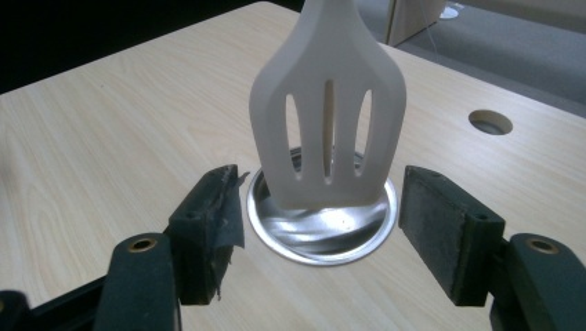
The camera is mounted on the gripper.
Q: How far from the camera would you say the spot at (111,156) is?
A: 36.0 cm
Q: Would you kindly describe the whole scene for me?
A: A light slotted spatula is seen over a shiny, round metal dish on a light wood-grain table, with two dark gripper fingers on either side. The tabletop has a round hole towards the right. Beyond the table, there is a very dark area at the upper left and a greyish floor at the upper right.
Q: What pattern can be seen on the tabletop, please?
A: A light wood grain.
Q: The spatula at pixel (329,116) is how far from the camera?
A: 14.6 cm
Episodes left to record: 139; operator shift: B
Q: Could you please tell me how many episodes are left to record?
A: 139 episodes.
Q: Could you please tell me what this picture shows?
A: It shows a pale slotted spatula above a shiny round metal dish on a wooden-looking table, with dark gripper fingers on either side.
Q: Which is nearest the camera out of the spot at (434,214) and the spot at (170,14)?
A: The spot at (434,214)
Q: From where this photo was taken, how far away is the spot at (484,166)?
A: 32.4 cm
